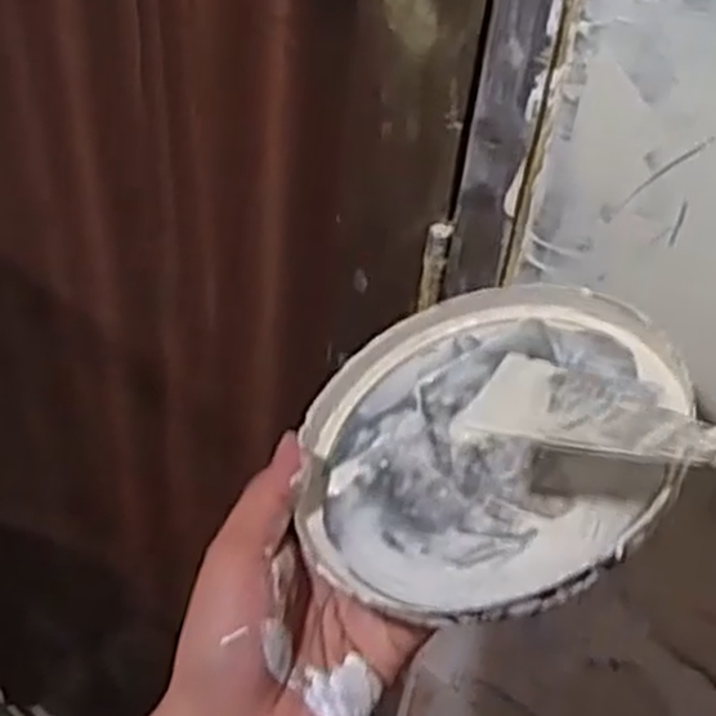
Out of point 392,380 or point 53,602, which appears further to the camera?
point 53,602

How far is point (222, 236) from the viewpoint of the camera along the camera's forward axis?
98.6cm

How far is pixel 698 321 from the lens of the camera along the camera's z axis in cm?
43.0

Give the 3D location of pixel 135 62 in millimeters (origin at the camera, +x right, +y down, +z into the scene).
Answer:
(-220, -290, 1004)

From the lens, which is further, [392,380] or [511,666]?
[511,666]

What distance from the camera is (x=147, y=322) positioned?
1225 millimetres

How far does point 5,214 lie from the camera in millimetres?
1162

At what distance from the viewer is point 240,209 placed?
939 mm

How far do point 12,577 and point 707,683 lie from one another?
1.229 m

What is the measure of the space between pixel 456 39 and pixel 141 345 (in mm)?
862

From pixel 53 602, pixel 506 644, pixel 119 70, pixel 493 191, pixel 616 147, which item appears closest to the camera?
pixel 616 147

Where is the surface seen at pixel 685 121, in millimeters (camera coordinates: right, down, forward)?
(127, -91, 397)

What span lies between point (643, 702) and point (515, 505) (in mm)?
278

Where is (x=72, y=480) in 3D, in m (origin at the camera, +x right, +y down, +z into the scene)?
(-0.421, 0.182, 1.441)

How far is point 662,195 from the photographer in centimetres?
41.7

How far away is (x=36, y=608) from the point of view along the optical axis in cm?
155.5

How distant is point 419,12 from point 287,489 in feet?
0.757

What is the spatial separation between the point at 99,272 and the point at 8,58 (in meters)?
0.253

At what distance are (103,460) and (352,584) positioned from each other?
3.780 ft

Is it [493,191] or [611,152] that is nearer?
[611,152]

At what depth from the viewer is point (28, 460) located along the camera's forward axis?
1.383m

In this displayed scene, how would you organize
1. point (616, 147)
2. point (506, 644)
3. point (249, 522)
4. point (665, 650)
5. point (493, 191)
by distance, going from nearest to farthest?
1. point (249, 522)
2. point (616, 147)
3. point (493, 191)
4. point (665, 650)
5. point (506, 644)

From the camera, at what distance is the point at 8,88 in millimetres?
1121
